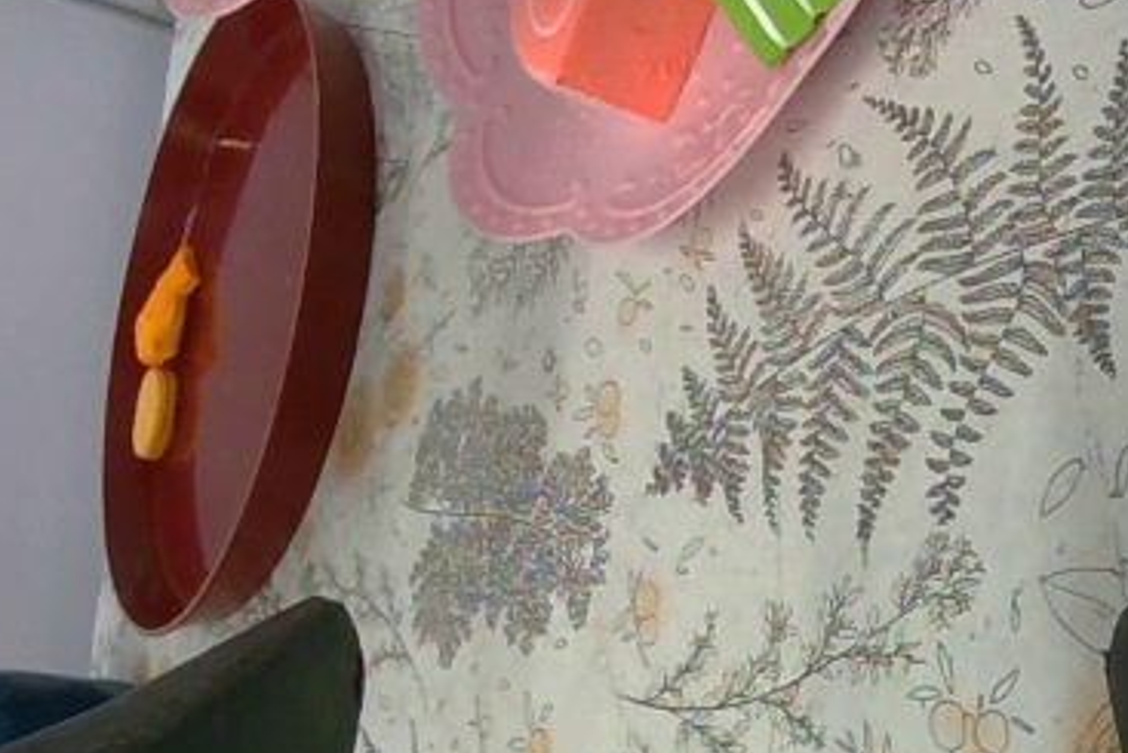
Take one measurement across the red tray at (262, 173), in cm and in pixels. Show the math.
Physical span ≈ 28.8 cm
Edge pixels: (173, 624), (305, 8)
Span in pixels = √((305 − 173)² + (624 − 8)²) = 630 px
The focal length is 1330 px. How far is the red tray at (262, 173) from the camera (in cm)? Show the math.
Distance from the camera = focal length × physical span ÷ span in pixels = 1330 × 28.8 ÷ 630 = 60.8 cm
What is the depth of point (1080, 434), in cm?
23.4
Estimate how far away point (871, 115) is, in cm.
29.1
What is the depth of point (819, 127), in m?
0.30
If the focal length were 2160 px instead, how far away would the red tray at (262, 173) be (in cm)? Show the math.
Distance from the camera = focal length × physical span ÷ span in pixels = 2160 × 28.8 ÷ 630 = 98.7 cm
